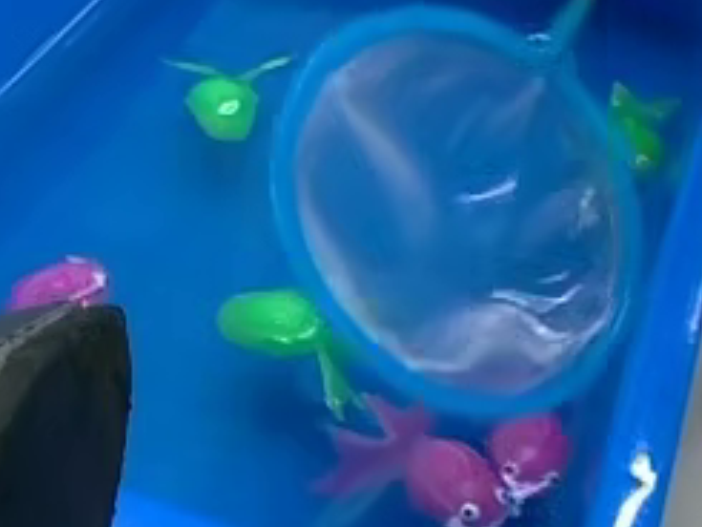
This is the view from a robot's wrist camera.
Trimming the picture from its left side, which would disappear sooner: the pink fish at [528, 448] or the green fish at [273, 319]?

The green fish

If the pink fish at [528, 448] were moved slightly leftward in the frame, would it get farther from the green fish at [273, 319] in the image?

No

In a Cartesian frame with y pointing up over the image, would subtracting the y of the green fish at [273, 319] from the y of the pink fish at [528, 448] give a positive or negative number?

Negative

